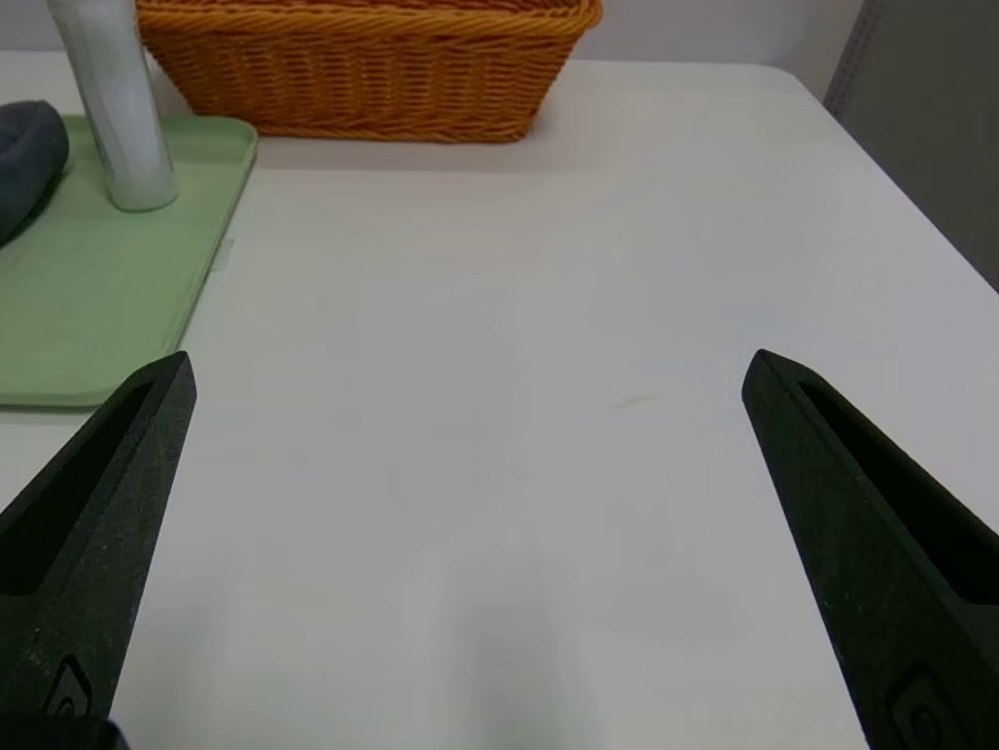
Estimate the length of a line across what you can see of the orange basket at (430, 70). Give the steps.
Physical size ≈ 24.3 cm
Opposite edges: (166, 71), (558, 71)
Apparent size = 558 − 166 = 392 px
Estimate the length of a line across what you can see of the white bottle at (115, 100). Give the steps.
Physical size ≈ 3.4 cm
Opposite edges: (85, 108), (150, 93)
Apparent size = √((150 − 85)² + (108 − 93)²) = 67 px
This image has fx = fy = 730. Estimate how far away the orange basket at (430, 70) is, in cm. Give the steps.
Distance from the camera = focal length × physical size ÷ apparent size = 730 × 24.3 ÷ 392 = 45.3 cm
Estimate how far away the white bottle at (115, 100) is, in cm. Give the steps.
Distance from the camera = focal length × physical size ÷ apparent size = 730 × 3.4 ÷ 67 = 37.0 cm
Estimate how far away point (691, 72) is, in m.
0.581
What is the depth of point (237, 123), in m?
0.475
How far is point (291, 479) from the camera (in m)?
0.276
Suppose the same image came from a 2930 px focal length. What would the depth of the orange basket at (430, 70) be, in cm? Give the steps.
Distance from the camera = focal length × physical size ÷ apparent size = 2930 × 24.3 ÷ 392 = 181.6 cm
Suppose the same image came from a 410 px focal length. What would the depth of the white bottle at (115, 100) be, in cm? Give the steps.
Distance from the camera = focal length × physical size ÷ apparent size = 410 × 3.4 ÷ 67 = 20.8 cm
